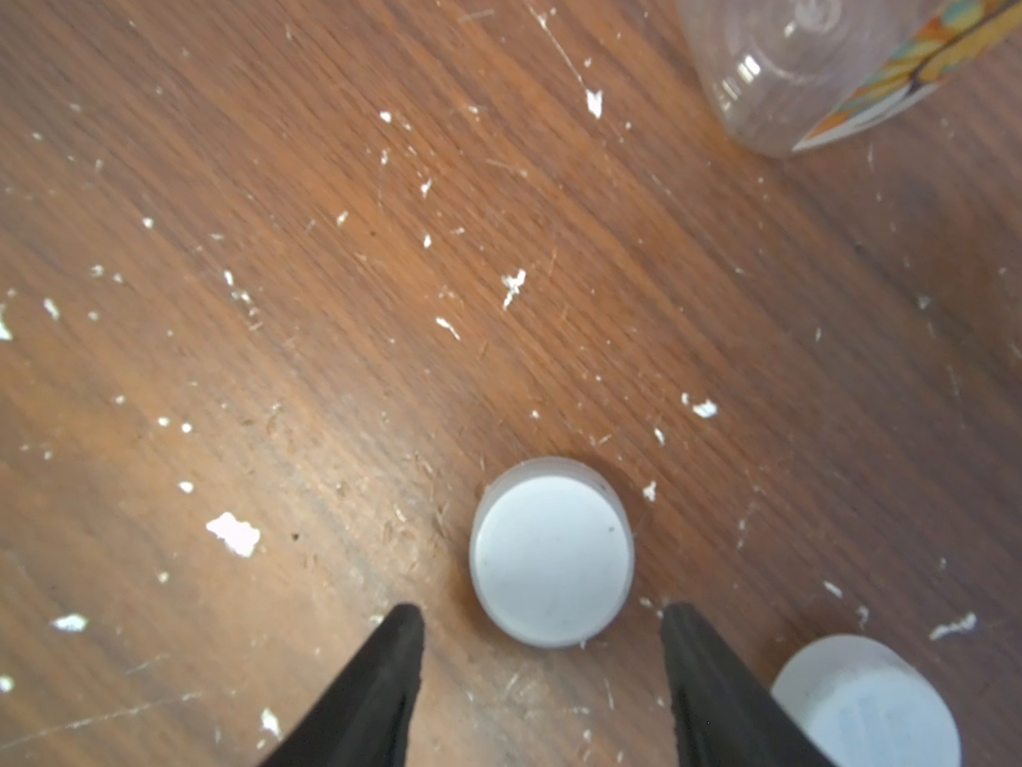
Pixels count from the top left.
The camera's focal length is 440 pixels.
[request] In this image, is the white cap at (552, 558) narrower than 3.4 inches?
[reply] yes
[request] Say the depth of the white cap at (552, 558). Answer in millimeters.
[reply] about 105 millimeters
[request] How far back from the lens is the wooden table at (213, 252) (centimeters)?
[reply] about 11.9 centimeters
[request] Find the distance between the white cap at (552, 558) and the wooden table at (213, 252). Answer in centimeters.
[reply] about 11.7 centimeters
